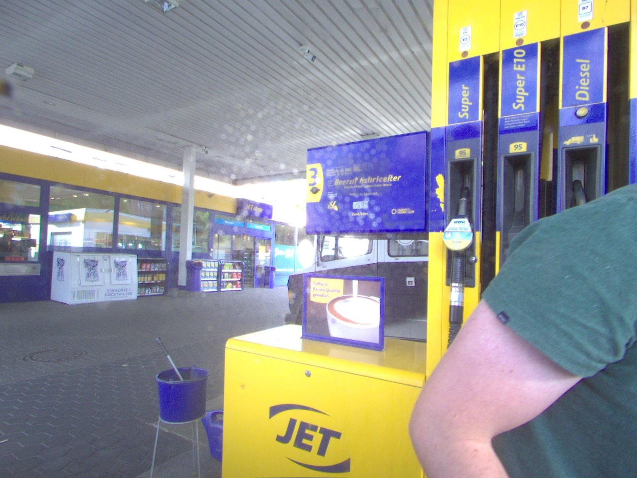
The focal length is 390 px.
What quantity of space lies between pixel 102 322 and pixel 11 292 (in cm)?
311

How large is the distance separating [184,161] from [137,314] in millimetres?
5510

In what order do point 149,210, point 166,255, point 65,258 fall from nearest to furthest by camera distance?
point 65,258 < point 166,255 < point 149,210

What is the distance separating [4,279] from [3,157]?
2678 mm

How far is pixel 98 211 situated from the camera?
15622 mm

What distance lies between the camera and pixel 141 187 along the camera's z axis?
11.6m

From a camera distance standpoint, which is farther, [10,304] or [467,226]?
[10,304]

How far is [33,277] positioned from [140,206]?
5.02 metres

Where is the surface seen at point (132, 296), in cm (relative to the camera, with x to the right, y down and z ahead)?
(-512, 153, 1043)

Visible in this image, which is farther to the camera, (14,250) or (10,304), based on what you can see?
(14,250)

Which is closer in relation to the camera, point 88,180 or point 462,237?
point 462,237

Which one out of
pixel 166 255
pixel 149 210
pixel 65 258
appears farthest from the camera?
pixel 149 210

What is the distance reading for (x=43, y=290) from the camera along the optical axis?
9.35m

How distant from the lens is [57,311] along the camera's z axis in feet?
26.6

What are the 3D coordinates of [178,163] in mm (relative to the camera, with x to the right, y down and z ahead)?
(-5375, -2756, 14724)

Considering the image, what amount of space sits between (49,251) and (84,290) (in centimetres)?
136

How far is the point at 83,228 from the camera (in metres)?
14.8

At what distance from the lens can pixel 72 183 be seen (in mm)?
9877

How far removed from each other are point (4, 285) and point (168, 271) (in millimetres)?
4168

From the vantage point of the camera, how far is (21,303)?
28.1 feet

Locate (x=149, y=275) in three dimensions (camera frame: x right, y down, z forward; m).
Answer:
(-5.08, 1.03, 11.46)

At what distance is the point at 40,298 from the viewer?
9273 mm

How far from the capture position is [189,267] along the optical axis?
11.9 meters
